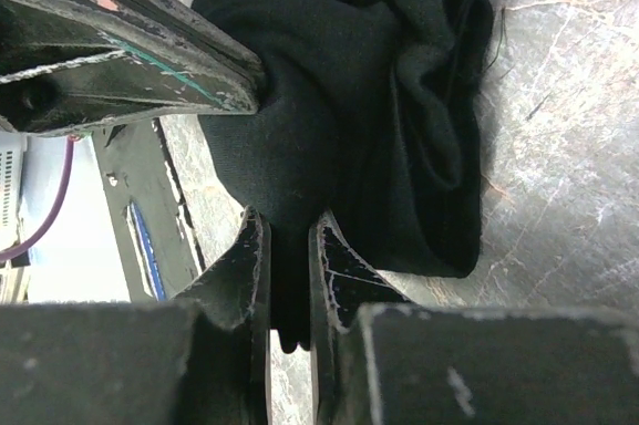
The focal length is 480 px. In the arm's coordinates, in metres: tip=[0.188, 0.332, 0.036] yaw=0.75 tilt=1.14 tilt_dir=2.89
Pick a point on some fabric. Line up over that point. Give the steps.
Fabric: pixel (356, 145)
Where the gripper would land: (364, 207)
Offset right in the image ≈ 0.021 m
Offset up in the image ≈ 0.021 m
Image right, in the arm's axes = (cos(yaw), sin(yaw)) = (cos(0.75), sin(0.75)) = (0.732, 0.682)
Image up, in the arm's axes = (-sin(yaw), cos(yaw)) = (-0.682, 0.732)
Move = offset right × image right + offset up × image up = 0.021 × (0.732, 0.682) + 0.021 × (-0.682, 0.732) = (0.001, 0.030) m
New position = tip + move = (0.188, 0.332) + (0.001, 0.030) = (0.189, 0.362) m
Length of the move = √(0.001² + 0.030²) = 0.030 m
Lined up to begin with (within 0.02 m)? 0.030 ≥ 0.02, so no
